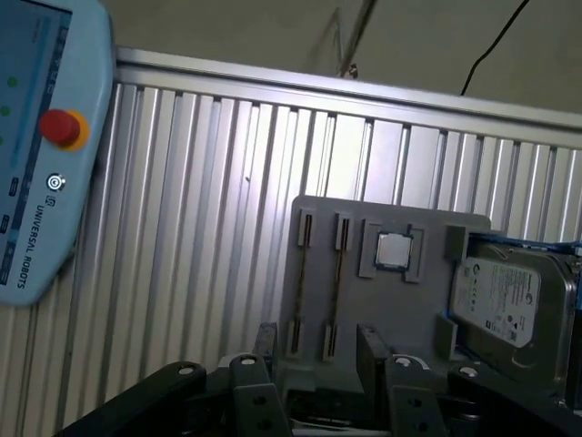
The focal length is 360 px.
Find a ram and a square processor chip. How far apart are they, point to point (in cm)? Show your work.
Ram: at (336, 282), depth ≈ 36.2 cm
Square processor chip: at (393, 247), depth ≈ 35.3 cm
Gap in the image plane ≈ 6.5 cm
Depth gap = 36.2 - 35.3 = 0.9 cm
Distance = √(gap in the image plane² + depth gap²) = √(6.5² + 0.9²) = 6.6 cm
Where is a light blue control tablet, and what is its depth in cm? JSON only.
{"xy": [41, 137], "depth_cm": 32.8}
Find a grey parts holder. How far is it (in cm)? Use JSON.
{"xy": [364, 299], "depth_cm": 36.5}
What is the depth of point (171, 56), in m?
0.362
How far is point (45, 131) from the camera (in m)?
0.306
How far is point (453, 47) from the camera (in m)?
1.115
